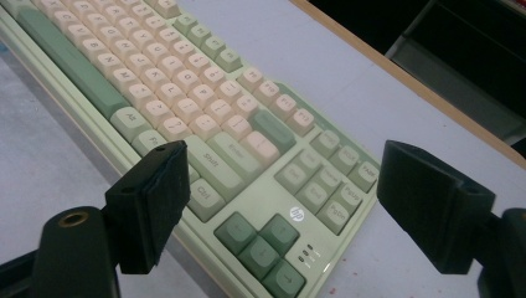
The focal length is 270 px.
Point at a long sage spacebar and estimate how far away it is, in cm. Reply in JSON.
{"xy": [101, 93], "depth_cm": 17.9}
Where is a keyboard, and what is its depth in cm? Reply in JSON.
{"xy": [151, 83], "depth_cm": 19.8}
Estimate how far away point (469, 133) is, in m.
0.37
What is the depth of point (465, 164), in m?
0.33
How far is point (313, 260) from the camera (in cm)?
16.2
